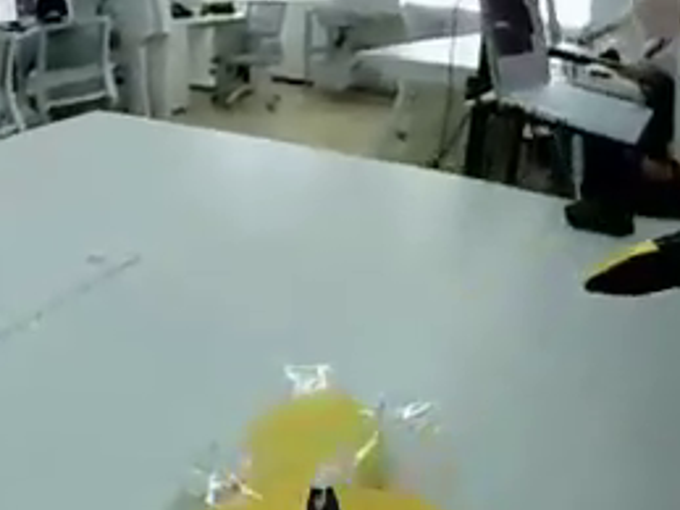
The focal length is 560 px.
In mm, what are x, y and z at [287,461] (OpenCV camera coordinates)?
(-27, 111, 284)

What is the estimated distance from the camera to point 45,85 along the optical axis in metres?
2.709

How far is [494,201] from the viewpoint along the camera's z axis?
2.444ft

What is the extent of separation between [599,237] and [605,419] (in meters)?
0.348

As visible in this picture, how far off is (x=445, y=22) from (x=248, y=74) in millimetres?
1799

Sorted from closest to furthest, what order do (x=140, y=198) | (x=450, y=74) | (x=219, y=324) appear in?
(x=219, y=324) < (x=140, y=198) < (x=450, y=74)

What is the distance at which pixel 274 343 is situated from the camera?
0.441m

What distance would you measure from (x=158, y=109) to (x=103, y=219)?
332.7 cm

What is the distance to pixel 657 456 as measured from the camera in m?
0.329

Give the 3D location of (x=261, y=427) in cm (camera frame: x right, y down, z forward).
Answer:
(-4.4, 9.8, 30.5)

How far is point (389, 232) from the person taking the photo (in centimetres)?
64.1

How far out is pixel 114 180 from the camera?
757 millimetres

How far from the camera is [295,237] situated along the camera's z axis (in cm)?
61.3

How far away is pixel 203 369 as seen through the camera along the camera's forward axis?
0.406 metres

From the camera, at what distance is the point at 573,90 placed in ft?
3.331

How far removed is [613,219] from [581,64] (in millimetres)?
1138

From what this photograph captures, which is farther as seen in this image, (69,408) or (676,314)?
(676,314)

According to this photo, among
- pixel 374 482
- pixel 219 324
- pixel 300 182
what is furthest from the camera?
pixel 300 182

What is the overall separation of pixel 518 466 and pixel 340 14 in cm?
494.0

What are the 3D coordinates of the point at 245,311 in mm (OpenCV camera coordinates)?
(-82, 50, 480)

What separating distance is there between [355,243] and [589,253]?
0.279 metres

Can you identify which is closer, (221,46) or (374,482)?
(374,482)

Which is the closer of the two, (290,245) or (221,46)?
(290,245)
